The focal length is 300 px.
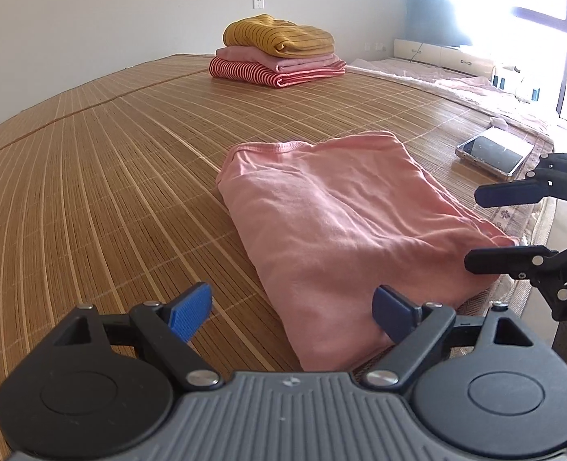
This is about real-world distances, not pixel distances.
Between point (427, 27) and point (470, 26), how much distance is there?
52.7cm

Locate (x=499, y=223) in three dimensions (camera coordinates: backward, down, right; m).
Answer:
(-0.232, -0.005, 0.202)

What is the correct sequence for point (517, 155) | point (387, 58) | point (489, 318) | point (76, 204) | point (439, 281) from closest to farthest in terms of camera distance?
point (489, 318) → point (439, 281) → point (76, 204) → point (517, 155) → point (387, 58)

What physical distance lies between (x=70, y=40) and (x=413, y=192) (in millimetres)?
1786

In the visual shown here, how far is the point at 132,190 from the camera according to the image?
28.5cm

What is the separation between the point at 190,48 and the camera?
1.574 m

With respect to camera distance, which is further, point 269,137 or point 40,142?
point 40,142

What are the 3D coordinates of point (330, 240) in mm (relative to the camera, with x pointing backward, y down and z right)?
(-176, 6, 27)

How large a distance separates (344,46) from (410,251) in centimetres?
280.9

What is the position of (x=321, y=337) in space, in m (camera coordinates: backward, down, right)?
(-0.145, 0.054, 0.019)

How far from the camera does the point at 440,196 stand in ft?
0.703

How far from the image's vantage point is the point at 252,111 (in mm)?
438

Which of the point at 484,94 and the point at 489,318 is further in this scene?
the point at 484,94

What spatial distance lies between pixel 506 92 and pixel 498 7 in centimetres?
130.5

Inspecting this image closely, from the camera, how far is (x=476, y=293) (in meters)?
0.161

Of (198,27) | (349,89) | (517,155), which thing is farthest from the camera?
(198,27)

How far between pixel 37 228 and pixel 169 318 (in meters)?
0.272

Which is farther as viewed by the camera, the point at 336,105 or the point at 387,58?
the point at 387,58

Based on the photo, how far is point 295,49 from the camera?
509 mm

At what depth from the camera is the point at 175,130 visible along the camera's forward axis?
0.404m

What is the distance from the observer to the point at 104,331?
74 millimetres

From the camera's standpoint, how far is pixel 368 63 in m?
2.511

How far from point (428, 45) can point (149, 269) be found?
337.3 centimetres
